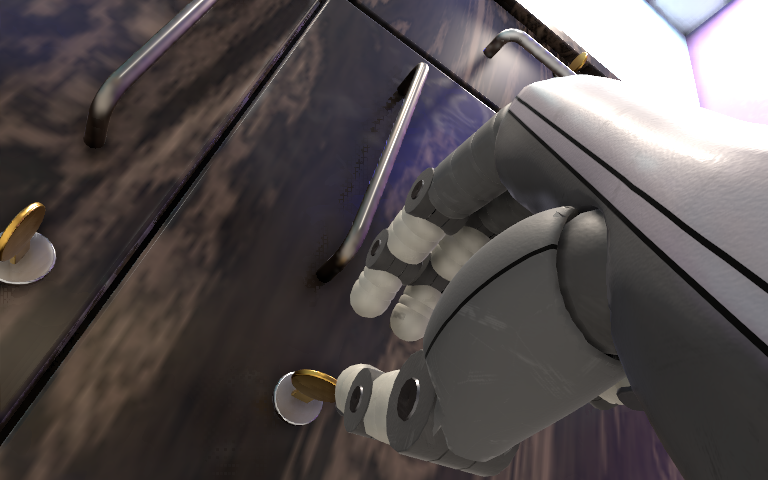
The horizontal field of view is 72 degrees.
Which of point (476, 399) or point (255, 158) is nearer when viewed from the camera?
point (476, 399)

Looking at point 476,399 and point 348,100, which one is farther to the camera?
point 348,100

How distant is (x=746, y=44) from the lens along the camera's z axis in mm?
1854

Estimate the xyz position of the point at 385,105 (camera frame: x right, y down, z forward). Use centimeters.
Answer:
(0.1, -8.6, 34.0)

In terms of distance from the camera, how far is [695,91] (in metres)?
1.941

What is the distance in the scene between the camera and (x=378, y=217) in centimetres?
29.2

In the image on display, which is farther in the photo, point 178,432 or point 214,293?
point 214,293

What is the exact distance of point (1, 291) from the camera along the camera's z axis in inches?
7.17

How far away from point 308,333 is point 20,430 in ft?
0.354

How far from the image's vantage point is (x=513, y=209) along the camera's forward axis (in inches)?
6.09

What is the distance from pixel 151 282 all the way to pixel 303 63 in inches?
6.63

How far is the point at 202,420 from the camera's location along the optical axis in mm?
197

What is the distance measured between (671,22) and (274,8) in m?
2.363

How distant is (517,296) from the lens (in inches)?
3.06

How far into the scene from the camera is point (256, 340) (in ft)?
0.729

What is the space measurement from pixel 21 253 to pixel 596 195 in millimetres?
190

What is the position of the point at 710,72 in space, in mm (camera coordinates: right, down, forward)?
(1194, -612, 1942)

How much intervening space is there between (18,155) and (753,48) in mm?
2221

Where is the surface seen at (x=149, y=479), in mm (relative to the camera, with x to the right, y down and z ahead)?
(-79, 81, 180)

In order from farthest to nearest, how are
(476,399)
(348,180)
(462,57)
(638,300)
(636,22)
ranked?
(636,22)
(462,57)
(348,180)
(476,399)
(638,300)

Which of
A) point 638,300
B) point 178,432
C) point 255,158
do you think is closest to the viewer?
point 638,300

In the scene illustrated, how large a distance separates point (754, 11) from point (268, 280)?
2332 millimetres

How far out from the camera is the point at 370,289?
0.566 feet
